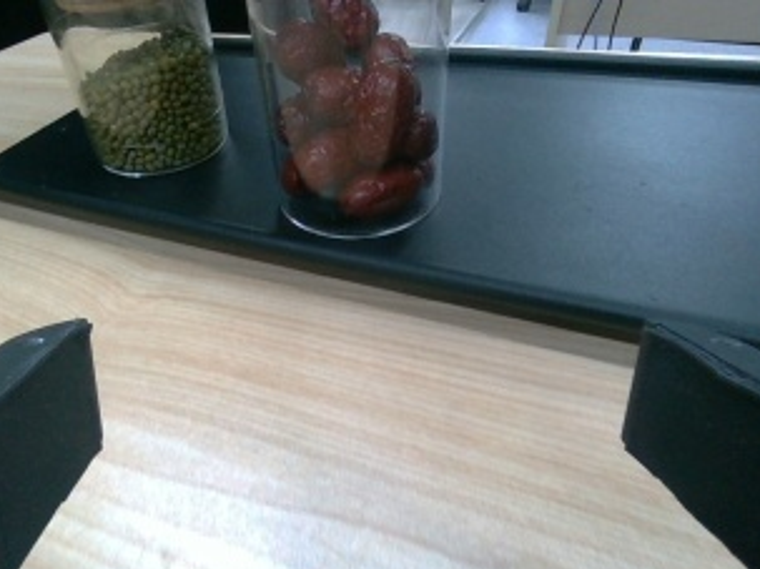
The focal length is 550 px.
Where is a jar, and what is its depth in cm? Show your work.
Location: (134, 43)
Endpoints: (74, 92), (214, 65)
Apparent span = sqrt((214 - 74)^2 + (92 - 65)^2) = 143 px
Actual span ≈ 6.0 cm
Distance = focal length * actual span / apparent span = 550 * 6.0 / 143 = 23.1 cm
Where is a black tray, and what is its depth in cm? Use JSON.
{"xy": [643, 206], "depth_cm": 19.5}
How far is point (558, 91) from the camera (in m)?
0.269
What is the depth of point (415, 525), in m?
0.126
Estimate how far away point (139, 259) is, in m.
0.214
